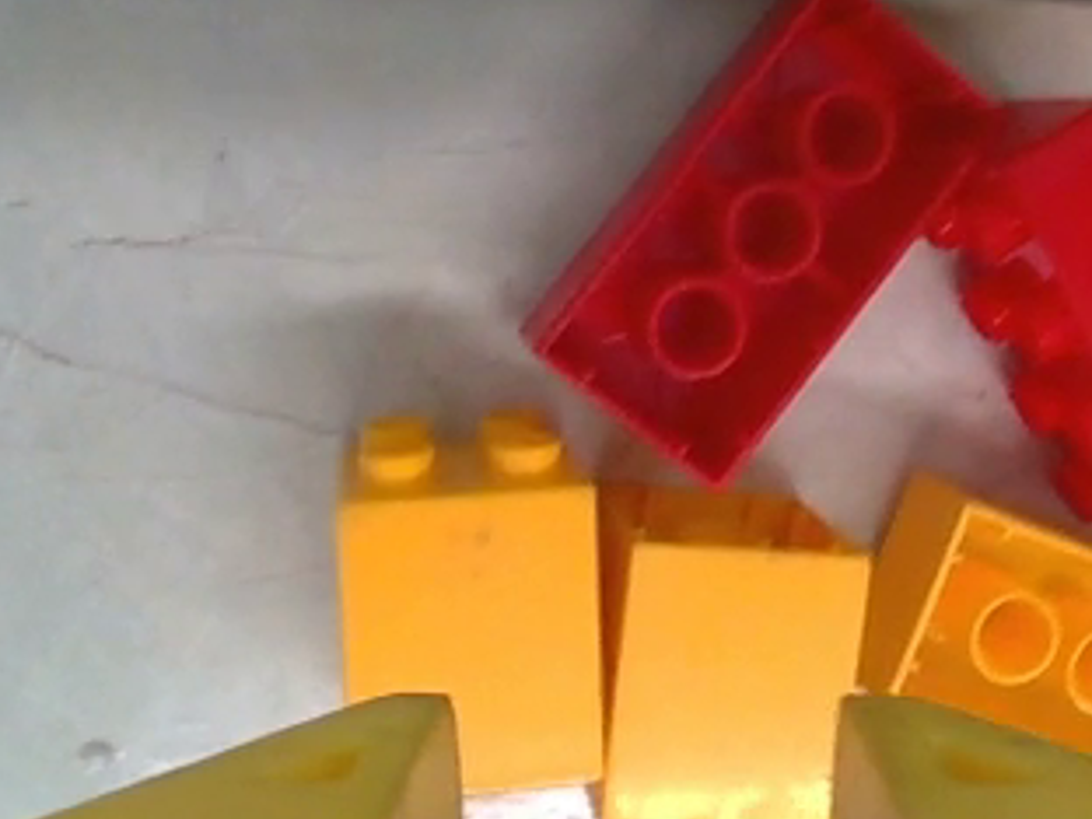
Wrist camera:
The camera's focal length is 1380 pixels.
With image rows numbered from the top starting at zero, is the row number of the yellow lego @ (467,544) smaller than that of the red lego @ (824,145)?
No.
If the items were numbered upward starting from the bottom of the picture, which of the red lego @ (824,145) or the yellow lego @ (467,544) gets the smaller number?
The yellow lego.
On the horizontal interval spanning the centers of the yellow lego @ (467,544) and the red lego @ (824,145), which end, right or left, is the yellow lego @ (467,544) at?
Left.
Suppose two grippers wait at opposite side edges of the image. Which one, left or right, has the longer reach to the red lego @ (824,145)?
Left.
